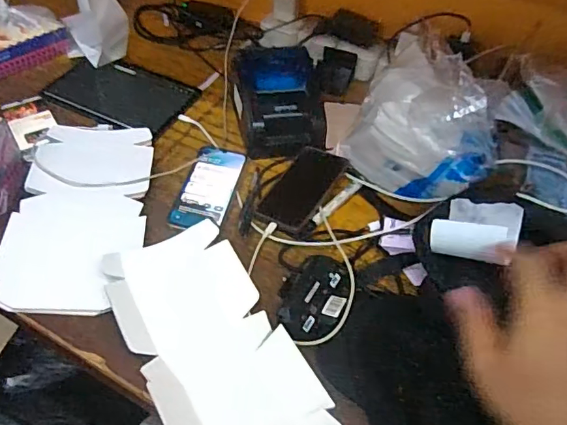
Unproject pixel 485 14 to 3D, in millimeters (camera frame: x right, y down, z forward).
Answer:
(314, -316, 852)

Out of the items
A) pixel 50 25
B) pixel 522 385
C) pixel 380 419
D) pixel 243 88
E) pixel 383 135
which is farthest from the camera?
pixel 50 25

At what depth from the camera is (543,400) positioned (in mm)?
362

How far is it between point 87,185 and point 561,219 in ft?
2.058

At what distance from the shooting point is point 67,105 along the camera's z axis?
0.838m

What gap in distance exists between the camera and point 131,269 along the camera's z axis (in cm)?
60.7

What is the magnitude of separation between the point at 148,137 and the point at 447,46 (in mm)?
531

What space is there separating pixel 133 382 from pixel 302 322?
0.207 meters

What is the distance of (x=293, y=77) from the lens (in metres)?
0.823

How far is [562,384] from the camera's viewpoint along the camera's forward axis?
1.183 feet

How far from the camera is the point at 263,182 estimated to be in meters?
0.771

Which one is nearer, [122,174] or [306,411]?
[306,411]

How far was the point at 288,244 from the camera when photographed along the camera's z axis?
696mm

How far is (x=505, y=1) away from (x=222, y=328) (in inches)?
26.38

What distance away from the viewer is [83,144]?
0.737 meters

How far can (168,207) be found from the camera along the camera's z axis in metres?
0.696

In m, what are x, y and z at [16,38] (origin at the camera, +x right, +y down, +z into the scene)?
(-0.496, -0.323, 0.865)

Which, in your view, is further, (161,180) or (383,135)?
(161,180)

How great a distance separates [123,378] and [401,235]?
405 mm

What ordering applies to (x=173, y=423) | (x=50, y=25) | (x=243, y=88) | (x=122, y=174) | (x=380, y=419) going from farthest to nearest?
(x=50, y=25) > (x=243, y=88) > (x=122, y=174) > (x=380, y=419) > (x=173, y=423)

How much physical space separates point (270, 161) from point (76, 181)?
0.298 meters

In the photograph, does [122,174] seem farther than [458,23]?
No

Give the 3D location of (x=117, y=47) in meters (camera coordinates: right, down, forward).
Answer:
(-0.286, -0.282, 0.822)
